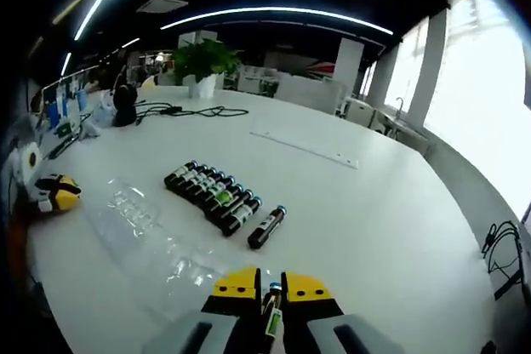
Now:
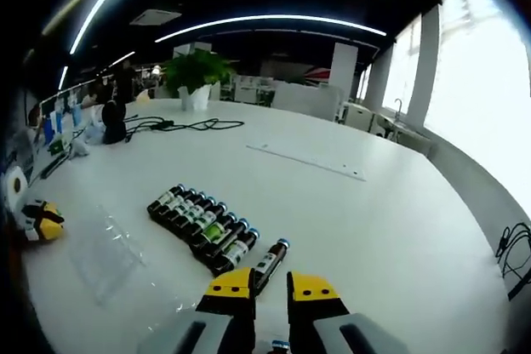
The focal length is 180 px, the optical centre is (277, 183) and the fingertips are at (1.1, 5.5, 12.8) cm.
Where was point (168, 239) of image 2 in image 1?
[182, 205]
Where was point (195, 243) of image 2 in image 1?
[207, 208]
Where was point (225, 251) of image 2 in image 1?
[234, 212]
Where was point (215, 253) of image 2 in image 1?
[225, 214]
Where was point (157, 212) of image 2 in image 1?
[174, 182]
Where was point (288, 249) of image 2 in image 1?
[286, 215]
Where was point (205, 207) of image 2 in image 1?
[216, 179]
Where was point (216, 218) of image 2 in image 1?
[226, 187]
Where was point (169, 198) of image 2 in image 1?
[184, 171]
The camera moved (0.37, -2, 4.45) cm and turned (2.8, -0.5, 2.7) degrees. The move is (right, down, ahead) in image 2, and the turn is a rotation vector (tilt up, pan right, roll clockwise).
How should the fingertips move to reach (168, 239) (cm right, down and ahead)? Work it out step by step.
In image 1: (182, 205)
Lens distortion: too large to triangulate
Depth ≈ 18.2 cm
Right of the camera ≈ -13.2 cm
Down from the camera ≈ 6.8 cm
Offset = (right, down, depth) - fingertips = (-13.2, 6.8, 18.2) - (1.1, 5.5, 12.8) = (-14.3, 1.3, 5.4) cm
Between the fingers? no
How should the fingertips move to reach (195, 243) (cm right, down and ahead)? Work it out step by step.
In image 1: (207, 208)
Lens distortion: too large to triangulate
Depth ≈ 17.4 cm
Right of the camera ≈ -8.9 cm
Down from the camera ≈ 6.5 cm
Offset = (right, down, depth) - fingertips = (-8.9, 6.5, 17.4) - (1.1, 5.5, 12.8) = (-10.0, 1.0, 4.6) cm
Between the fingers? no
